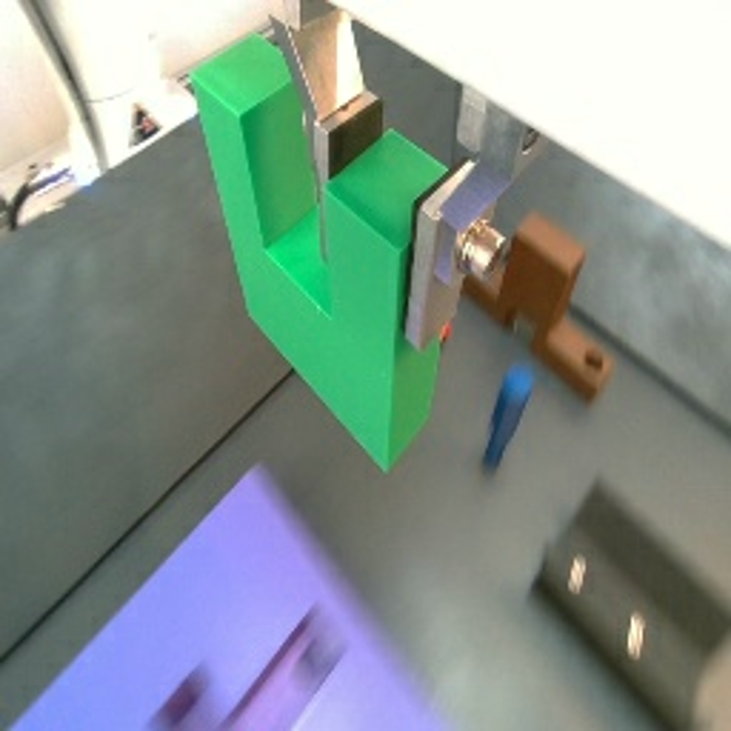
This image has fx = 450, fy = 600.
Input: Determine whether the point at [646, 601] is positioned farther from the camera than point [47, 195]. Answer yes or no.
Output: no
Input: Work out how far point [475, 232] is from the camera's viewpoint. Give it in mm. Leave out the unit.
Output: 117
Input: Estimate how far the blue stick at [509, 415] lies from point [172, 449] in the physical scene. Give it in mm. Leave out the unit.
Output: 302
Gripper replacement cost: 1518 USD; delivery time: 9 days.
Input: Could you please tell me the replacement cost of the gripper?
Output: 1518 USD
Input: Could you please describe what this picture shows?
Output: A metal gripper holds a U-shaped object above a grey surface, with a purple board and several other coloured parts around it.
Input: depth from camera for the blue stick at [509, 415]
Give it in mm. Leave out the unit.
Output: 359
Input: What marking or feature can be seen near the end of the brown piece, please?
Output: A dark round hole
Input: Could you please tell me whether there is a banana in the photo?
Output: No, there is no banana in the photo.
